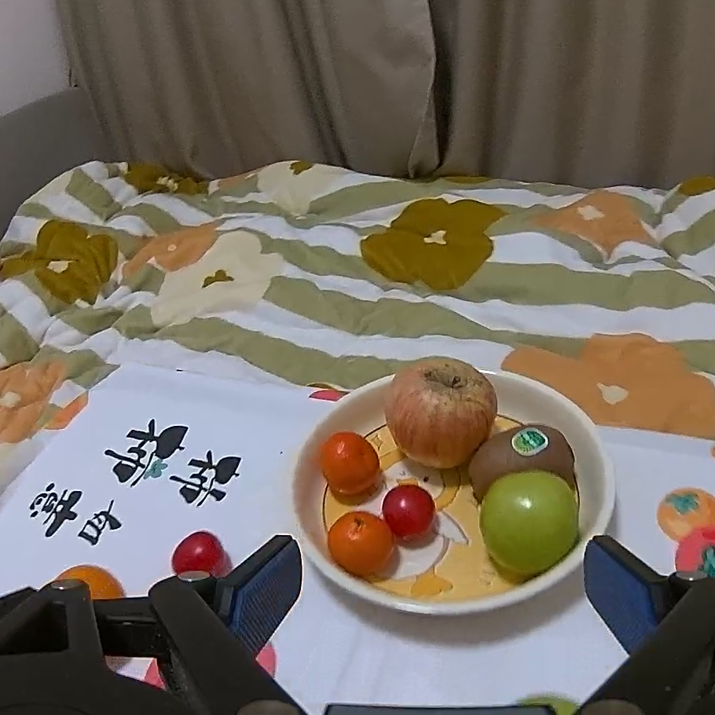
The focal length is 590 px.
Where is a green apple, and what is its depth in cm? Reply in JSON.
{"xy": [527, 511], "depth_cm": 30.0}
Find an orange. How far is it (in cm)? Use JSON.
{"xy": [361, 542], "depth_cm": 30.9}
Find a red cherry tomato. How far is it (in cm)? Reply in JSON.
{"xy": [409, 507], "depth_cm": 33.1}
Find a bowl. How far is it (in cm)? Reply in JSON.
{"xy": [439, 574], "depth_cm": 32.4}
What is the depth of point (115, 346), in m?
0.900
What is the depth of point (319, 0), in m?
1.068
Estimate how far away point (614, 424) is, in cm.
66.3
